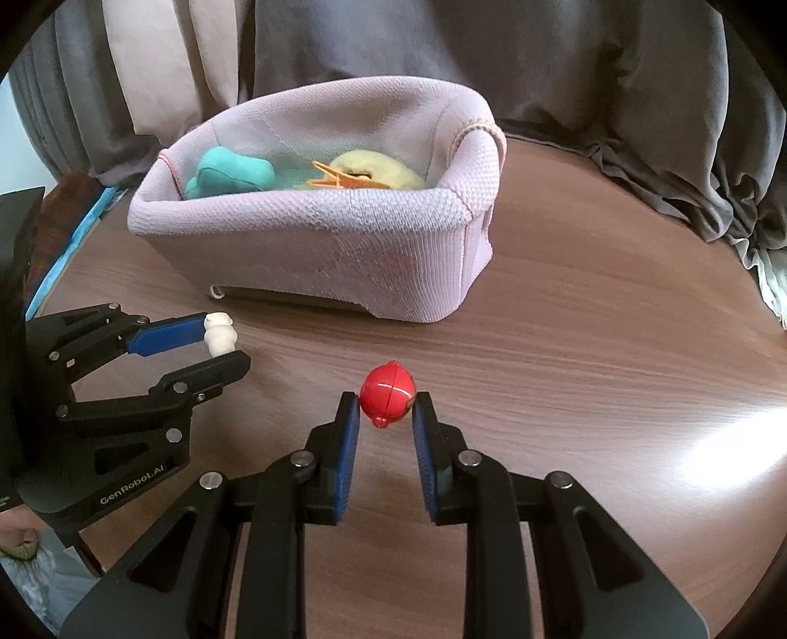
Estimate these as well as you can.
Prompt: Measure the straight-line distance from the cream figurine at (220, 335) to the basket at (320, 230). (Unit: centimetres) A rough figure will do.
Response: They're about 10 centimetres apart.

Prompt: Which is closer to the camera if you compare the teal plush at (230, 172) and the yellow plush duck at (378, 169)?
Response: The yellow plush duck is nearer.

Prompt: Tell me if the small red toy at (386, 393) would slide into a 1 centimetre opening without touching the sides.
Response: nope

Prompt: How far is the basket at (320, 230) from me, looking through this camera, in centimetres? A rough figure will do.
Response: Roughly 11 centimetres from the viewpoint.

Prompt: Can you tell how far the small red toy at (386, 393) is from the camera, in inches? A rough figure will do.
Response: 4 inches or so.

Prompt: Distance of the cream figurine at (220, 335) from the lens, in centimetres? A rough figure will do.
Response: I'd estimate 16 centimetres.

